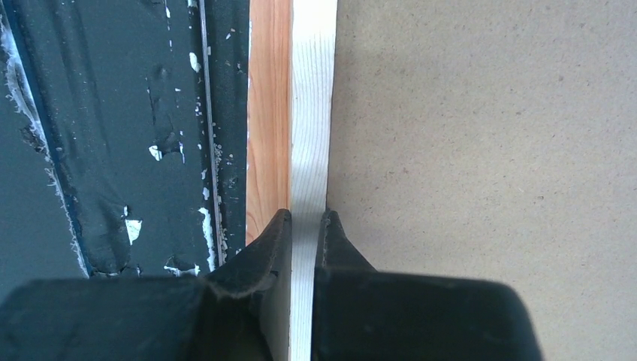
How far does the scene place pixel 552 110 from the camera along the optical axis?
0.493ft

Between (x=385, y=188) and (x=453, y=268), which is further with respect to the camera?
(x=453, y=268)

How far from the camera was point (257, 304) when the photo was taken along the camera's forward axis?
0.207ft

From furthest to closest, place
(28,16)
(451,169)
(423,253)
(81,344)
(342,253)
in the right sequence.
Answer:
1. (423,253)
2. (451,169)
3. (28,16)
4. (342,253)
5. (81,344)

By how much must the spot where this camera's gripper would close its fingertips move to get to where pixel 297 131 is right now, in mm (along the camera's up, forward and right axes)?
(37, -17, -2)

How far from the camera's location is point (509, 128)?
152 mm

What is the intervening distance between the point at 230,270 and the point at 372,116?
0.305 ft

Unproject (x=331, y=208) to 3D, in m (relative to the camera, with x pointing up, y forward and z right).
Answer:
(-0.015, 0.160, 0.008)

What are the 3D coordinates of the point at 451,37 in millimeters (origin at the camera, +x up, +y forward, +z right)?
(58, 131, 56)

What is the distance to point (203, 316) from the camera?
0.044 meters

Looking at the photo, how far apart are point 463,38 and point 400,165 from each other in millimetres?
60

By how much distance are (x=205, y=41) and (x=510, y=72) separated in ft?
0.424

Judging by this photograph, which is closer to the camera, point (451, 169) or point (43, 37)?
point (43, 37)

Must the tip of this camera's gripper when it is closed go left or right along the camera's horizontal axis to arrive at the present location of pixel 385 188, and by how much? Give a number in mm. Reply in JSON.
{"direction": "right", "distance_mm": 41}

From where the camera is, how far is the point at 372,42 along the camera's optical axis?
0.129m

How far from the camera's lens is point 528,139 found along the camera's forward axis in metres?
0.155

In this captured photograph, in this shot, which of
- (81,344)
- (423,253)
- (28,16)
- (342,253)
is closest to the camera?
(81,344)

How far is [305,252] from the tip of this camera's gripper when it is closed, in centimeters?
1.7

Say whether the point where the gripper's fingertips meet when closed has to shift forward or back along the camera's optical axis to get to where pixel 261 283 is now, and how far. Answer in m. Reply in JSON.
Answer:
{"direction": "back", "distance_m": 0.079}

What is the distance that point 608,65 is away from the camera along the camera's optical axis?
0.470 feet

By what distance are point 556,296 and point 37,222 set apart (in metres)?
0.298

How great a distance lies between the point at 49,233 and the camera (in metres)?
0.149

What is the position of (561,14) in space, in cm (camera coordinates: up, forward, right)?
(6.8, 13.2, 10.2)

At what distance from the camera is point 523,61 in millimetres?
138

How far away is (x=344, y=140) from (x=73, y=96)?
0.112 meters

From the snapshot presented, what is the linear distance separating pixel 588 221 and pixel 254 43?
8.07 inches

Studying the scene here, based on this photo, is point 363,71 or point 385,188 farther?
point 385,188
